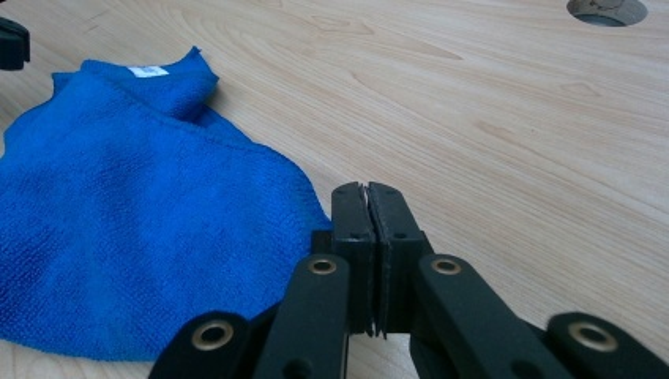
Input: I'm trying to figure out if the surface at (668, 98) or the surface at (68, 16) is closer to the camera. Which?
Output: surface at (668, 98)
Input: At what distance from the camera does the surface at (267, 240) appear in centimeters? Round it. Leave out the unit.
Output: 13
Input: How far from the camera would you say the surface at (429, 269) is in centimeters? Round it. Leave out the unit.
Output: 7
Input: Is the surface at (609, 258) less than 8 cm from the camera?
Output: No
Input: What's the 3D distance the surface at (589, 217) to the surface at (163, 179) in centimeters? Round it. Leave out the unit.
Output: 21
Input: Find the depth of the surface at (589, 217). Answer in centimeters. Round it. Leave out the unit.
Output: 16
